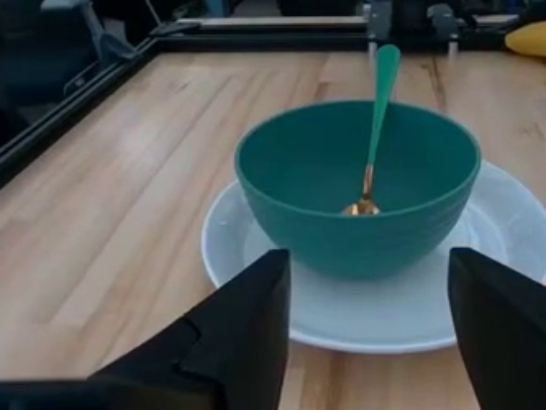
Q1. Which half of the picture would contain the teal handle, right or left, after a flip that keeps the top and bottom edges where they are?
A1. left

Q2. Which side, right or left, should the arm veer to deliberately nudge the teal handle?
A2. right

